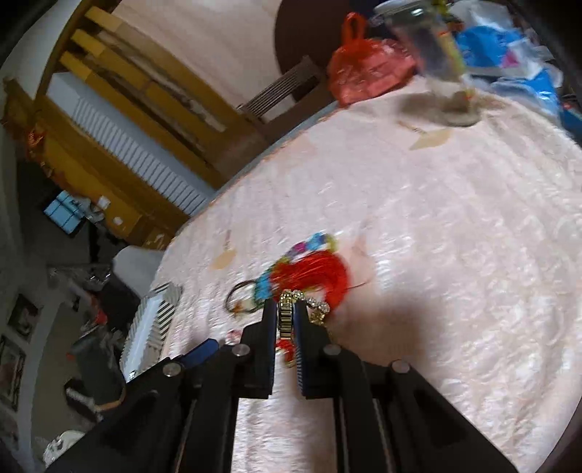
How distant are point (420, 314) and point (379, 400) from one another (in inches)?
3.67

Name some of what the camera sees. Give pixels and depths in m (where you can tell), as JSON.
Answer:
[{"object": "desk", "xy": [455, 255], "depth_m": 0.131}, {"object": "red plastic bag", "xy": [367, 76], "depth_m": 0.331}, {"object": "zigzag-striped tray", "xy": [153, 320]}]

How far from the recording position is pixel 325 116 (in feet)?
1.556

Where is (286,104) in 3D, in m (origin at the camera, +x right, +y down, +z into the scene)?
(0.028, -0.745, 0.976)

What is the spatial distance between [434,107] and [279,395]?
1.357 feet

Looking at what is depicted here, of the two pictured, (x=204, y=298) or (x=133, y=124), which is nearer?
(x=204, y=298)

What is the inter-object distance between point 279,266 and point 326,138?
0.298 metres

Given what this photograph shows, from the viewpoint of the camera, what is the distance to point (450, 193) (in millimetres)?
158

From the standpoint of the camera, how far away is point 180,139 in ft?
3.456

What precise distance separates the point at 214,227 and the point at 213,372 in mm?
503

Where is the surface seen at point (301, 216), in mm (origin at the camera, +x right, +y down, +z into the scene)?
(28, -44, 302)

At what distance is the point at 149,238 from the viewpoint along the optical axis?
1362 millimetres

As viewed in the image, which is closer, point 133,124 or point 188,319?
point 188,319

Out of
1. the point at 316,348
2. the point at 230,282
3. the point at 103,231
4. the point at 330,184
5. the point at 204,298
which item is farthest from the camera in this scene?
the point at 103,231

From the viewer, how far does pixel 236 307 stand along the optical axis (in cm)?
28.2

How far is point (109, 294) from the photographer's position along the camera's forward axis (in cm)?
99.5

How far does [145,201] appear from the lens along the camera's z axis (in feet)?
3.971

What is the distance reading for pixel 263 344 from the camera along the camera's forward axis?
82mm
